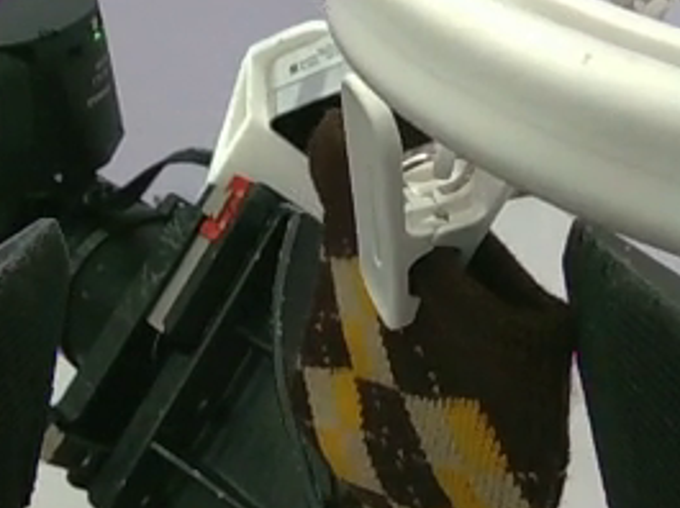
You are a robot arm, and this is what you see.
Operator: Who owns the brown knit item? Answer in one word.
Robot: Unknown
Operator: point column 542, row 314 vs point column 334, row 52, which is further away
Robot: Point column 334, row 52.
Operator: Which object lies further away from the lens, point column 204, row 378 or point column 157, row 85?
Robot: Point column 157, row 85.
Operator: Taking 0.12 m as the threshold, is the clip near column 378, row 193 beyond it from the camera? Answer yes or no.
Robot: Yes.
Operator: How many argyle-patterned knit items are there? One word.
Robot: One
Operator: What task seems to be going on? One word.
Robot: Hanging
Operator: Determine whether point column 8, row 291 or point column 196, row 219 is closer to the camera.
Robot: Point column 8, row 291.
